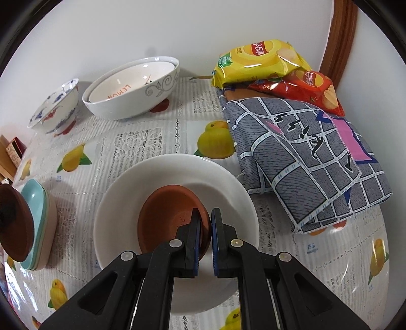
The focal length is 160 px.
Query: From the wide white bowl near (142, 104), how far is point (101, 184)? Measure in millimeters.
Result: About 130 millimeters.
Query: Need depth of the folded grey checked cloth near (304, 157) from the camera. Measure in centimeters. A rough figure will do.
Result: About 16 centimeters.
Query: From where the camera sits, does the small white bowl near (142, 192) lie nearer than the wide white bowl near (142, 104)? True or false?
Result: True.
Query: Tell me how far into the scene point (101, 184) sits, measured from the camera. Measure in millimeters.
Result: About 179 millimeters.
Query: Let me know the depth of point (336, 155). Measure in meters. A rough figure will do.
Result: About 0.17 meters.
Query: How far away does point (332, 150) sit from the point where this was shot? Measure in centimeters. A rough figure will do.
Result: About 17 centimeters.
